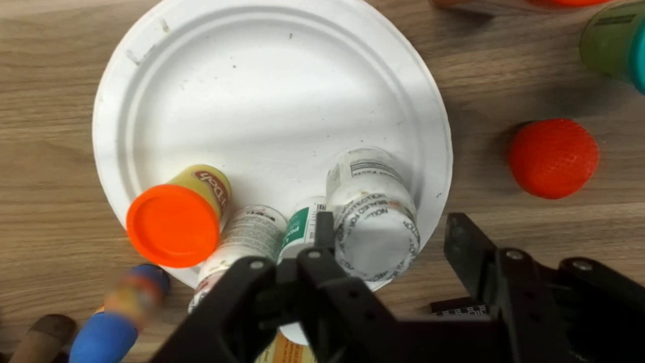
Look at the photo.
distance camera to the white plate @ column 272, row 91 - 8.8 in
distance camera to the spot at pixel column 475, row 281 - 5.3 in
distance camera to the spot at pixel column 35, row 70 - 9.0 in
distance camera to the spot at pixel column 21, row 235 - 11.0 in
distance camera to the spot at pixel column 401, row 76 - 7.9 in
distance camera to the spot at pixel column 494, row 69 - 8.4 in
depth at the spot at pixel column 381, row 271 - 6.7 in
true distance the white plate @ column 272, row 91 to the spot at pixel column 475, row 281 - 6.1 in
